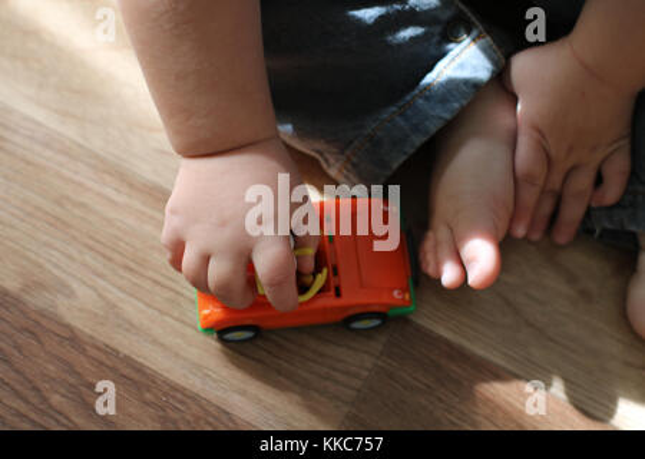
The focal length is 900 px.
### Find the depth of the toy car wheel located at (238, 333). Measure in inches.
about 15.5 inches

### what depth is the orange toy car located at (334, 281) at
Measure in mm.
about 388 millimeters

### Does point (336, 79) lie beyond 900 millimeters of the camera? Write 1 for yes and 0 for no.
0

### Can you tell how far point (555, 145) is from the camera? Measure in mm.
about 402 millimeters

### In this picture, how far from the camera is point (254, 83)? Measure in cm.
about 35.7 centimeters

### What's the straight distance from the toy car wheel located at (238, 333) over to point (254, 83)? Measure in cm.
about 11.0 centimeters

